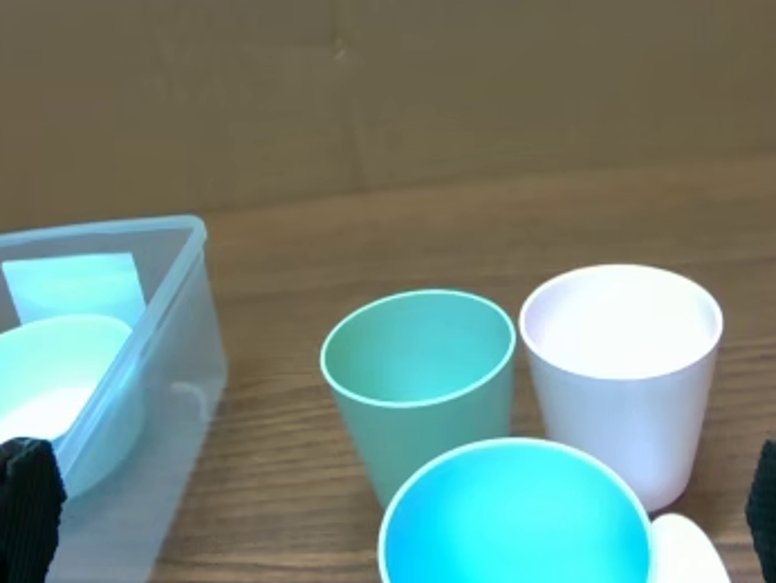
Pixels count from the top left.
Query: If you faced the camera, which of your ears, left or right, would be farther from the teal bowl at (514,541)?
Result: Right
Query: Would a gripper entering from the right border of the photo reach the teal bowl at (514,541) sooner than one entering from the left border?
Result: Yes
